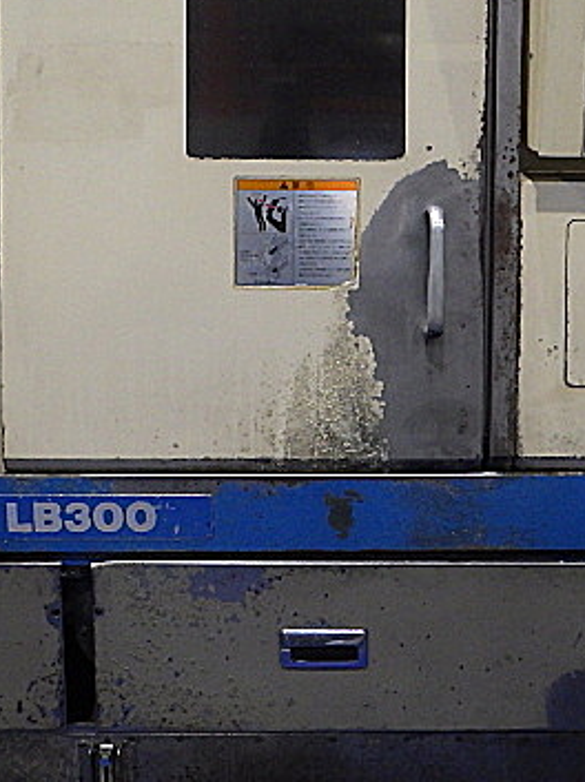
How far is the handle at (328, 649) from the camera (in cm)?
196.4
